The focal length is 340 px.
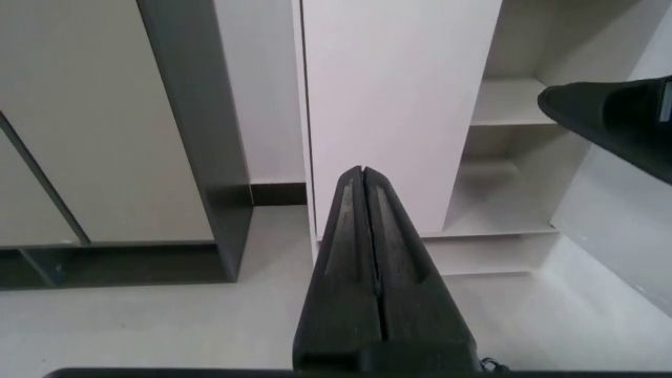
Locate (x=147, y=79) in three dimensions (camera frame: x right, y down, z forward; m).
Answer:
(-0.283, -0.174, 0.513)

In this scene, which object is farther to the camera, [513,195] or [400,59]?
[513,195]

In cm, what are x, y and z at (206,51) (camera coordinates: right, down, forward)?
(-25.5, -28.3, 67.6)

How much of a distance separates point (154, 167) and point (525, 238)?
83.2 centimetres

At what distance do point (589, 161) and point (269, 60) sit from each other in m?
0.70

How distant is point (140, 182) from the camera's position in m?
0.63

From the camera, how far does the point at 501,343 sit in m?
0.71

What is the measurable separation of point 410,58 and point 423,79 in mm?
41

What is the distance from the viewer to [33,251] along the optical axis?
728mm

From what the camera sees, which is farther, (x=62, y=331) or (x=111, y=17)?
(x=62, y=331)

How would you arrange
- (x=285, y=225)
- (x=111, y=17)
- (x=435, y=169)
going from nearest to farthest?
(x=111, y=17), (x=435, y=169), (x=285, y=225)

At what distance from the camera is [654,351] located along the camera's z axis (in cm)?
70.0

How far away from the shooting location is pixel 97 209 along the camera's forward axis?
66.0cm

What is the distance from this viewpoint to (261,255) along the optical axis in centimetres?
89.4

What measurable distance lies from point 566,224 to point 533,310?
0.691 ft

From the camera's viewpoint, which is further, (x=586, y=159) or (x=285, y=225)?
(x=285, y=225)

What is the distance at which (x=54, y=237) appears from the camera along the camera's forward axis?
2.284 feet

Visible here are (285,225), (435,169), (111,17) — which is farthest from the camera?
(285,225)

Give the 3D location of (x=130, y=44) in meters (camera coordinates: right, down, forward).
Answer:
(-0.289, -0.212, 0.480)

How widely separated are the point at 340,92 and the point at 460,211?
42.0 cm

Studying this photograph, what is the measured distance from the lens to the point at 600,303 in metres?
0.78

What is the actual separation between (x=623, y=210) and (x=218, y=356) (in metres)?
0.81

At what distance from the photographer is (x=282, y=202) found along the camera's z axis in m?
1.04
